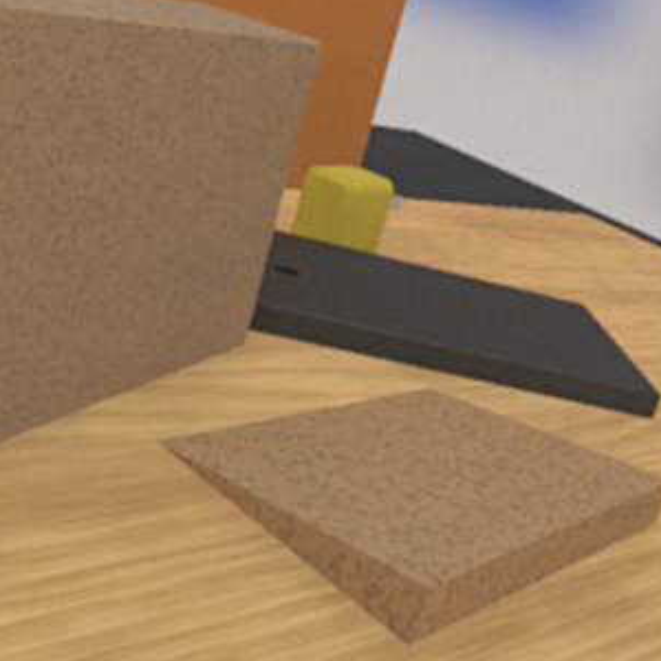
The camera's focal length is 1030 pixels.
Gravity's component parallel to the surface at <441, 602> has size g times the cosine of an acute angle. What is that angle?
0°
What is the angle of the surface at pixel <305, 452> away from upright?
81°
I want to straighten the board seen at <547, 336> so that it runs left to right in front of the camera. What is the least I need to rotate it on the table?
3°
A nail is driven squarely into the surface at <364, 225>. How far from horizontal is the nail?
0°
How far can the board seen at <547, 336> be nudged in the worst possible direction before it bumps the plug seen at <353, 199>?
0.008m
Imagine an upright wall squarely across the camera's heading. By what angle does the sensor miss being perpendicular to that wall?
70°
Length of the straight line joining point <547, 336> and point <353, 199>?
0.101m
